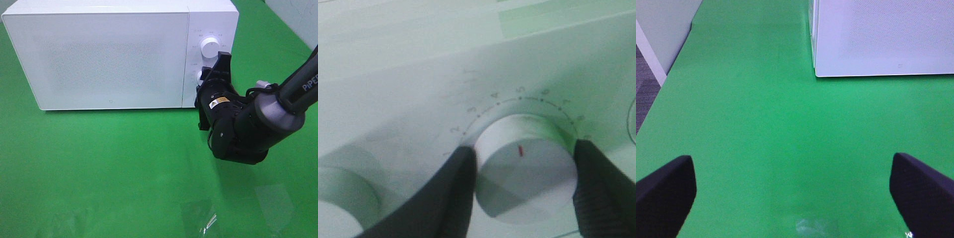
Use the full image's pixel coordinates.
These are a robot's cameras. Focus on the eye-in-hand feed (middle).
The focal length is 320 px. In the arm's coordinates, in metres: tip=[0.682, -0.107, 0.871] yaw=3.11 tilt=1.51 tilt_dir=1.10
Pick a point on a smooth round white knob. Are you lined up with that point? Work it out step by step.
Smooth round white knob: at (523, 184)
Spot straight below the gripper: (517, 169)
Gap right in the picture ~ 0.004 m
Gap up in the picture ~ 0.010 m, after correcting for the viewing angle (in raw pixels, the point is below the landing spot)
Picture right, in the arm's axes = (cos(yaw), sin(yaw)) = (cos(3.11), sin(3.11)) = (-1.000, 0.032)
Picture up, in the arm's axes = (-sin(yaw), cos(yaw)) = (-0.032, -1.000)
Move = gap right * picture right + gap up * picture up = 0.004 * (-1.000, 0.032) + 0.010 * (-0.032, -1.000) = (-0.004, -0.010) m
Goal = tip + move = (0.682, -0.107) + (-0.004, -0.010) = (0.678, -0.117) m
Length of the move = sqrt((-0.004)**2 + (-0.010)**2) = 0.011 m
Lined up (within 0.02 m)? 0.011 < 0.02, so yes
